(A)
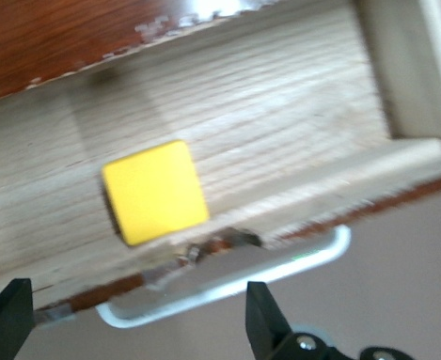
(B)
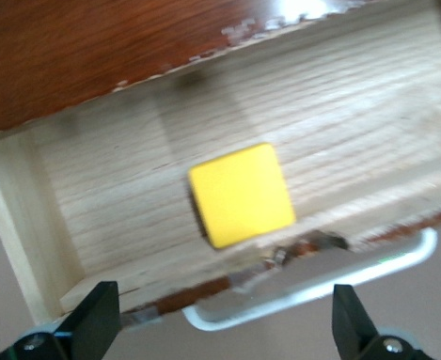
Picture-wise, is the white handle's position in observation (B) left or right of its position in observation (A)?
Right.
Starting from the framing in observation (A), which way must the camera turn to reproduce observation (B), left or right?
Left.
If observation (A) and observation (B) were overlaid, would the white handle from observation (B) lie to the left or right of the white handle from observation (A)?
Right.
